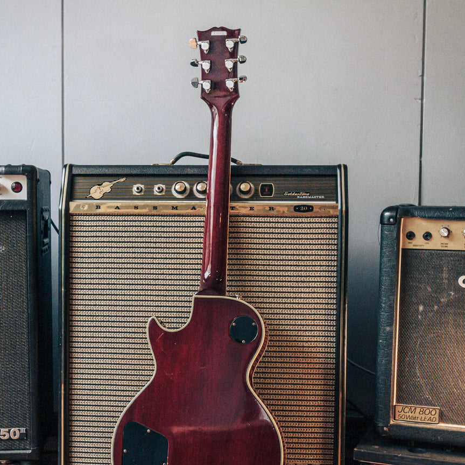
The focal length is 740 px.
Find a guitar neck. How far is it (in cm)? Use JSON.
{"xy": [220, 148], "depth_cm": 151.2}
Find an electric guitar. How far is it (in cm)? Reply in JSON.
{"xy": [204, 366], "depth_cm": 142.5}
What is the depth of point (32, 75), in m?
1.90
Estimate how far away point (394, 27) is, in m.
1.86
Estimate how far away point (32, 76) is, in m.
1.90
